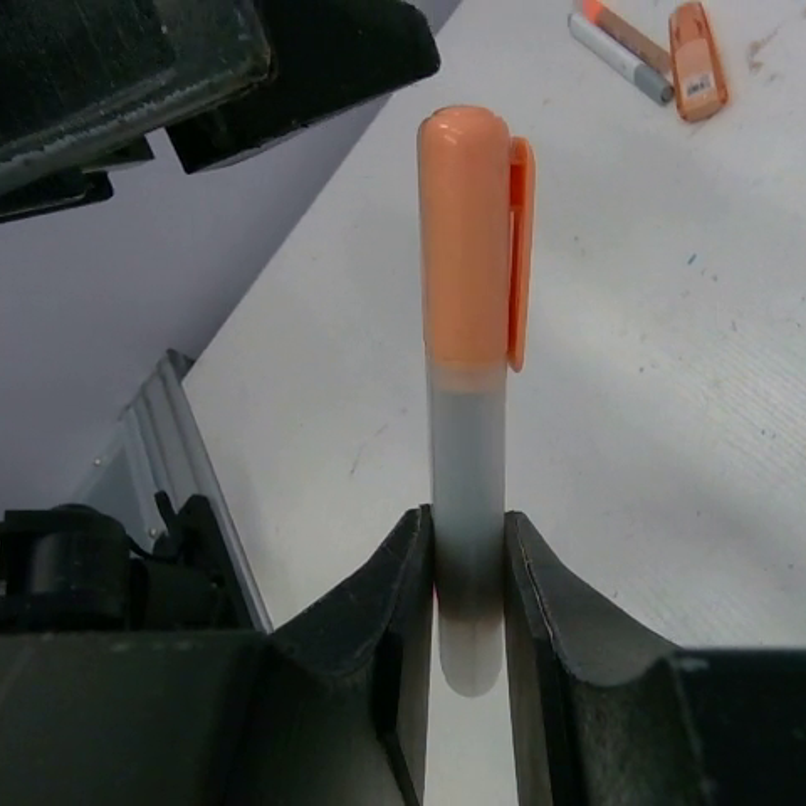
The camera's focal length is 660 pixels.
Q: Can I get the width of the pale orange cap near <474, 168>? In meters, please. Tell me briefly.
A: 0.019 metres or so.
Q: Camera distance of the pale orange cap near <474, 168>? In meters, please. Tell me briefly.
A: Roughly 0.098 metres.
Q: Let me know the length of the pale orange cap near <474, 168>. In meters, please. Answer in a sentence.
A: My estimate is 0.040 metres.
